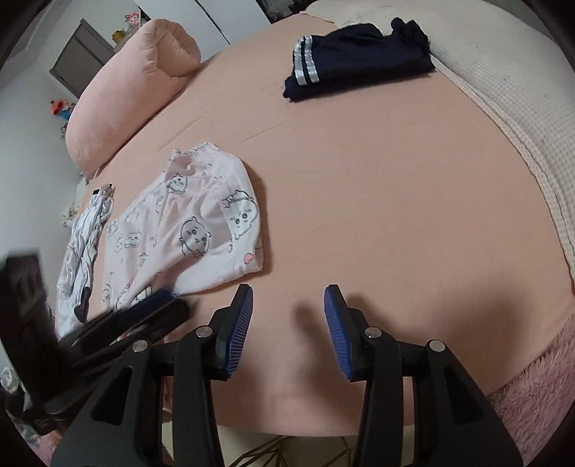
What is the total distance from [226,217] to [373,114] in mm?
190

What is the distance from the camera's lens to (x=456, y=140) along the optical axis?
0.481 feet

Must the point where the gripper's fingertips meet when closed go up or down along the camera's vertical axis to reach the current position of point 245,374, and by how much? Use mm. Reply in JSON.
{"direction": "down", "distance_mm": 73}

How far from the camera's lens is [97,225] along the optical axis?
1.419ft

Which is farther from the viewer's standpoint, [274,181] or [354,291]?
[274,181]

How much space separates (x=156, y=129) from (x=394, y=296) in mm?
746

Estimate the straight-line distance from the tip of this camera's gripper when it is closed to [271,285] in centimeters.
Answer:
4.4

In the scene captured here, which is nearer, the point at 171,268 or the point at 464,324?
the point at 464,324

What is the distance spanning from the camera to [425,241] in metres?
0.132

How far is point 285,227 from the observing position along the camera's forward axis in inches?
7.42

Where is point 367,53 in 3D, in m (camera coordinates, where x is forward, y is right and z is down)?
(0.210, 0.110, -0.247)

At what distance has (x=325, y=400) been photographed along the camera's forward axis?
11.6 centimetres

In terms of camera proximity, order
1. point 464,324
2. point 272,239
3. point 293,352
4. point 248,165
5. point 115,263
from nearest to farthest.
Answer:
point 464,324 → point 293,352 → point 272,239 → point 248,165 → point 115,263

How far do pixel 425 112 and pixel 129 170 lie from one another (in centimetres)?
70.8

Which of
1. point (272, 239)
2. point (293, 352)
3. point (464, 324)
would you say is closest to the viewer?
point (464, 324)

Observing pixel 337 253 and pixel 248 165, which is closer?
pixel 337 253

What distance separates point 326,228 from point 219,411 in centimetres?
18.4

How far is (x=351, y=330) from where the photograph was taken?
78mm

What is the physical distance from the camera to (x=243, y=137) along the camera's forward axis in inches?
11.21

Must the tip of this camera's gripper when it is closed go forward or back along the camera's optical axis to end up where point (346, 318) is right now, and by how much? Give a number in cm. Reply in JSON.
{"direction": "back", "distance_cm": 4.3}

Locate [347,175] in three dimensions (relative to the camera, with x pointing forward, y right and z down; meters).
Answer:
(0.183, 0.053, -0.051)

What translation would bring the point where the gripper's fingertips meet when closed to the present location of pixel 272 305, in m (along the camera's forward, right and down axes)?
(0.034, -0.012, 0.018)

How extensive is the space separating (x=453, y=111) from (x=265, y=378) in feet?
1.015

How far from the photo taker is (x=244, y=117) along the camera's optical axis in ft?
1.027

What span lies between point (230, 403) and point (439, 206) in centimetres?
22.7

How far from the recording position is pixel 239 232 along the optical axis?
201 mm

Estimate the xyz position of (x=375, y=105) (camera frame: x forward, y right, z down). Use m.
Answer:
(0.207, 0.101, -0.148)
